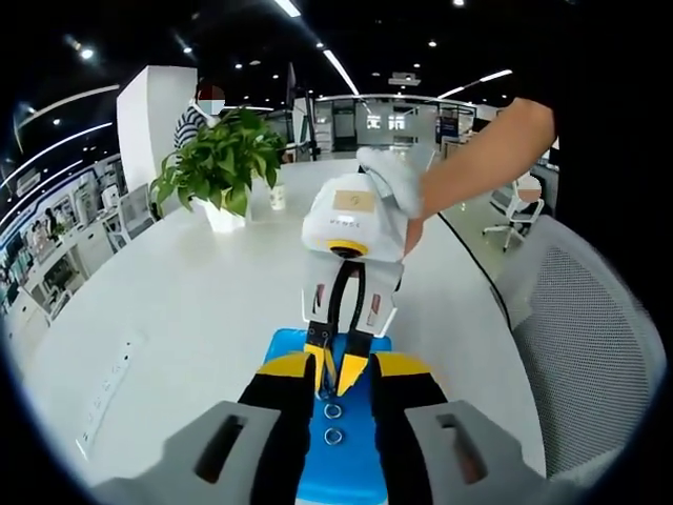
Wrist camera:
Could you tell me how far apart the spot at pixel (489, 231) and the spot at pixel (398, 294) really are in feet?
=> Around 7.6 ft.
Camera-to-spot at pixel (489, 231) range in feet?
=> Around 6.6 ft.
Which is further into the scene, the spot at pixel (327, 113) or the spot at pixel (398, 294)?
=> The spot at pixel (327, 113).
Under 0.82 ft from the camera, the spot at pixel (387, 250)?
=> Yes.
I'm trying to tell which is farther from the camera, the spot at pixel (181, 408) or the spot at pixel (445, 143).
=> The spot at pixel (445, 143).
